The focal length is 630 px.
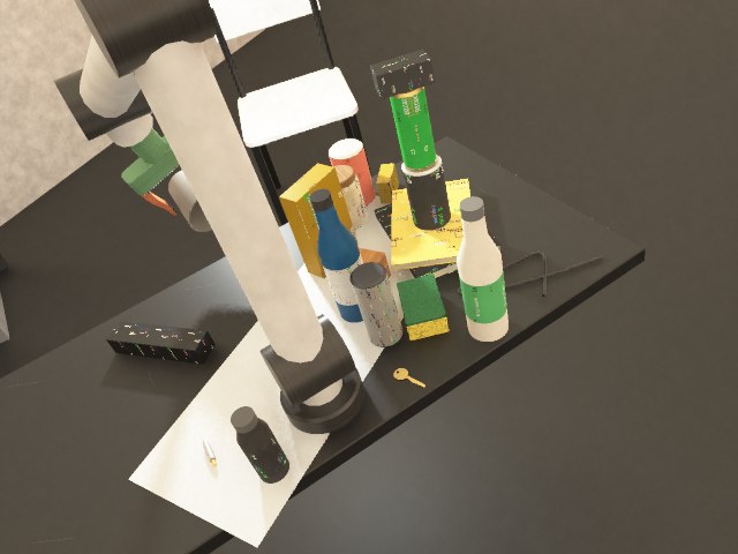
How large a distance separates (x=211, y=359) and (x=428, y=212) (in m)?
0.429

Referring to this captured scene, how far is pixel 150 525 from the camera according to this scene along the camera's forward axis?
827 millimetres

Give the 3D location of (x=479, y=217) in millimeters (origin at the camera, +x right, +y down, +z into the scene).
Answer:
(138, -74, 791)

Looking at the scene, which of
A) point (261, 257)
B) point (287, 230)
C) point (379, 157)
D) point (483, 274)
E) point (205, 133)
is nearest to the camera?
point (205, 133)

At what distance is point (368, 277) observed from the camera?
2.890 feet

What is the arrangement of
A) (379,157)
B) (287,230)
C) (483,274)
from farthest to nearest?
(379,157), (287,230), (483,274)

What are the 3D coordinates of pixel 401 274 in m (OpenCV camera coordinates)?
(0.056, -0.005, 1.071)

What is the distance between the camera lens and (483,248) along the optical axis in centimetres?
82.0

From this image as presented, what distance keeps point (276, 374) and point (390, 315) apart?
7.95 inches

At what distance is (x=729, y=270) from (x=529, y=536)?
1078 mm

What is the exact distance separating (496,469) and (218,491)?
1.008 metres

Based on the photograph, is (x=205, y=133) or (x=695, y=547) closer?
(x=205, y=133)

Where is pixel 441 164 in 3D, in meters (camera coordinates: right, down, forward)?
(0.116, -0.181, 1.018)

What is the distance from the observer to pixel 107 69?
665mm

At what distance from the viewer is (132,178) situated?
100.0 cm

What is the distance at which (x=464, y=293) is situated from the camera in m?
0.882

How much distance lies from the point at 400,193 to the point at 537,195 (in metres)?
0.250

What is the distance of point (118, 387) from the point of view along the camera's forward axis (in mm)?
1025

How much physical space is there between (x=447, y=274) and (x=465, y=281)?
0.190 meters

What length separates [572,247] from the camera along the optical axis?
40.47 inches

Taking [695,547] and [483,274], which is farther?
[695,547]

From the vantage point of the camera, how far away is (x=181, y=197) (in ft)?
3.588
